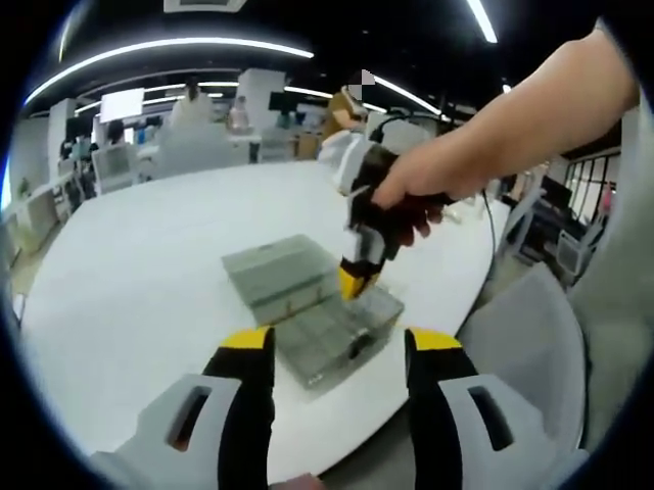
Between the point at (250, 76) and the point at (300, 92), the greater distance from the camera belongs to the point at (300, 92).
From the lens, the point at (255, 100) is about 3.85 metres away.
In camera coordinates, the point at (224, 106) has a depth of 3.67 metres.
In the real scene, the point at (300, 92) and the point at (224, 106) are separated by 1.76 metres, point to point.
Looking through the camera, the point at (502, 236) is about 0.70 metres away.
